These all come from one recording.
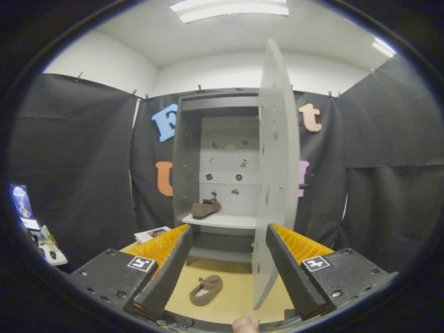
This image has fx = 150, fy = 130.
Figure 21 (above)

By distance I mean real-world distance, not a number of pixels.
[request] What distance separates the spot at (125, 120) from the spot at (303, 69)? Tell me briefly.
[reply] They're about 1857 millimeters apart.
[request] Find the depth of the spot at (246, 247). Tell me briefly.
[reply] 637 millimeters or so.
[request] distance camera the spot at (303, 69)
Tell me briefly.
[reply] It's about 1108 millimeters away.
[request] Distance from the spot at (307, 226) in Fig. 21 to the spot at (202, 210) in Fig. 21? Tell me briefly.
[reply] Straight line: 882 millimeters.
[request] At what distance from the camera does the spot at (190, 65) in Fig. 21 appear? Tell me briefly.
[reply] 1490 millimeters.
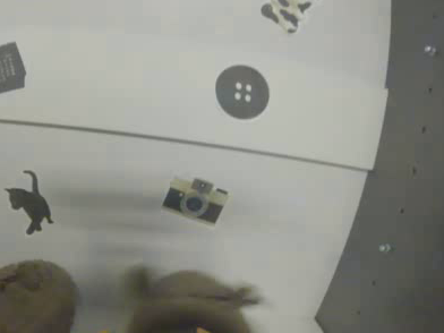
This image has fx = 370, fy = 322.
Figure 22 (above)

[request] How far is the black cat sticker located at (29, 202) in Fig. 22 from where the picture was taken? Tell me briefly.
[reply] I'd say 231 millimeters.
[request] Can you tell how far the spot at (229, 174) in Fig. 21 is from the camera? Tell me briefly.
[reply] 816 millimeters, roughly.
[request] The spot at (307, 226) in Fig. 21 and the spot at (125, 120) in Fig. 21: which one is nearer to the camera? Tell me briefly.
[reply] the spot at (307, 226) in Fig. 21
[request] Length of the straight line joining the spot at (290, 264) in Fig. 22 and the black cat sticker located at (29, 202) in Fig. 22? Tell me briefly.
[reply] Estimated: 201 millimeters.
